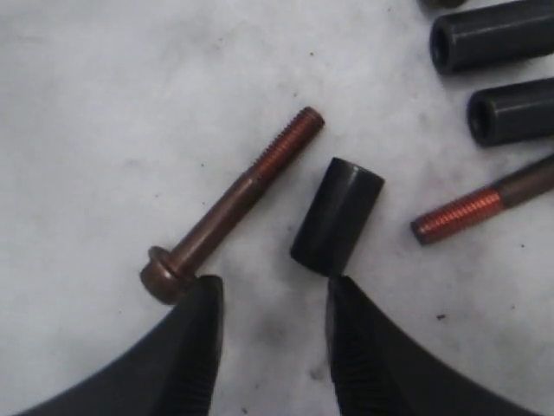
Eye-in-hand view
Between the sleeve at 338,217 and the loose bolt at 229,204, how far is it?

Approx. 3.4 centimeters

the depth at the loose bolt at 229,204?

Approx. 13.2 centimeters

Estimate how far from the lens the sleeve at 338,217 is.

Approx. 12.6 centimeters

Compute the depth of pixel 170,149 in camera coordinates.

Approx. 13.9 centimeters

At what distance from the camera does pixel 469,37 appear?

Approx. 12.5 centimeters

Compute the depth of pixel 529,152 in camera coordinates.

Approx. 14.1 centimeters

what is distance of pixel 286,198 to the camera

Approx. 14.0 centimeters

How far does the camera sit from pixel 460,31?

Approx. 12.5 centimeters

